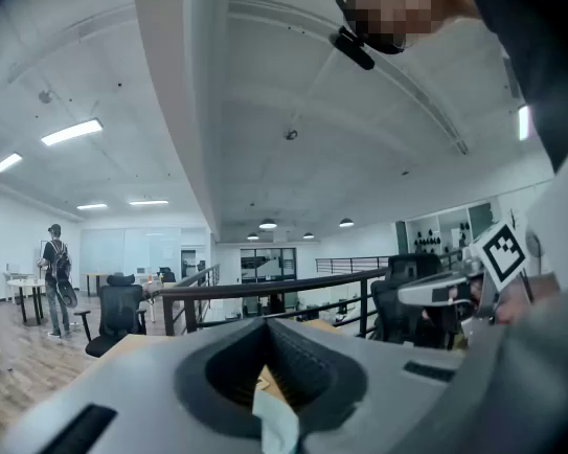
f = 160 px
the spot at pixel column 139, row 160 z distance from camera = 2.36 metres
nearer the camera, the spot at pixel column 243, row 197 or the spot at pixel column 160, row 142 = the spot at pixel column 160, row 142
proximity winner the spot at pixel column 178, row 175 vs the spot at pixel column 204, row 325 = the spot at pixel column 204, row 325
line length the spot at pixel column 204, row 325 to the spot at pixel column 383, row 205 = 5.75 metres
